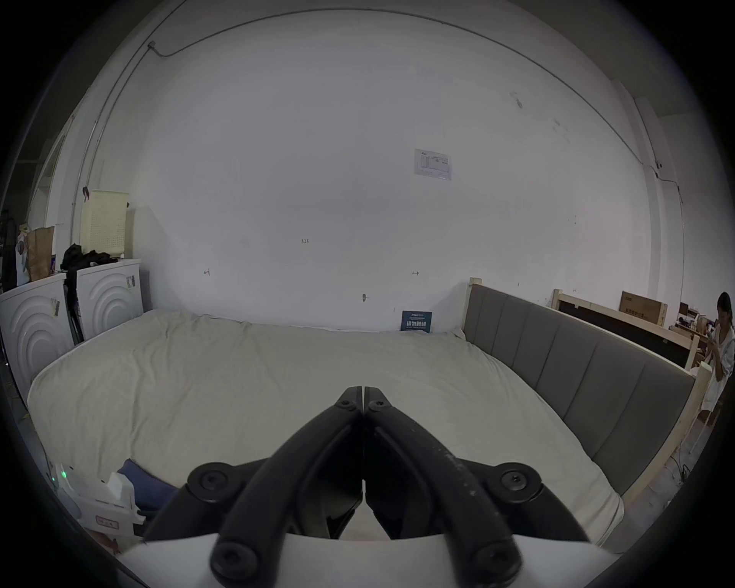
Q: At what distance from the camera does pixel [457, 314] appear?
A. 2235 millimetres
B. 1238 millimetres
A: B
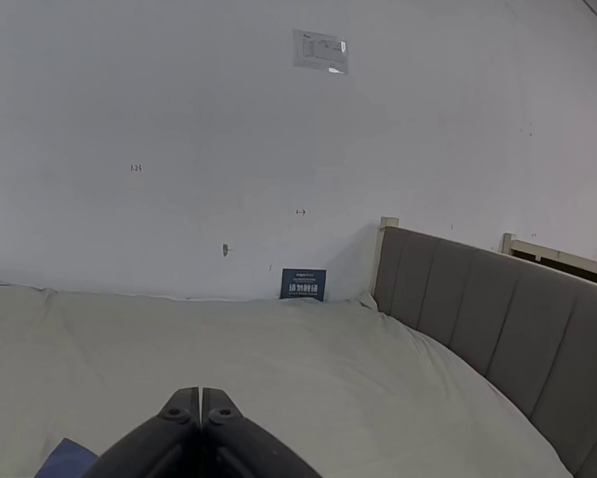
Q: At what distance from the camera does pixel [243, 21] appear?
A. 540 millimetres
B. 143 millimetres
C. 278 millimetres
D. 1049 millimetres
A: D
